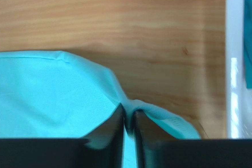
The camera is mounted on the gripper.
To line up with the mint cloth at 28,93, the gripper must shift left.
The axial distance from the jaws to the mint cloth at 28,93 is 3.5 inches.
